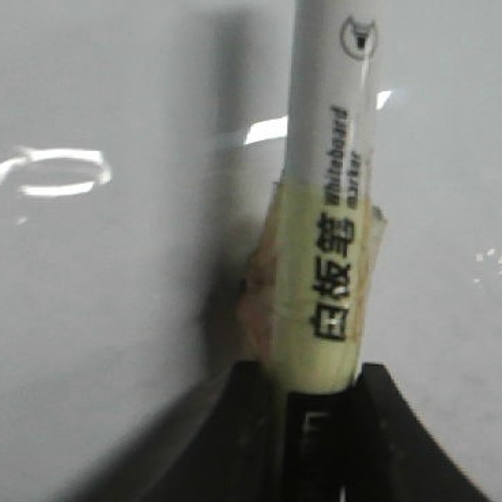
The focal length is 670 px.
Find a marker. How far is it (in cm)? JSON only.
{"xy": [324, 211], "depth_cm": 9.7}
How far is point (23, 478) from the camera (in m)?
0.110
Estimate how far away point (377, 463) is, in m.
0.085
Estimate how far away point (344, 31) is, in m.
0.093
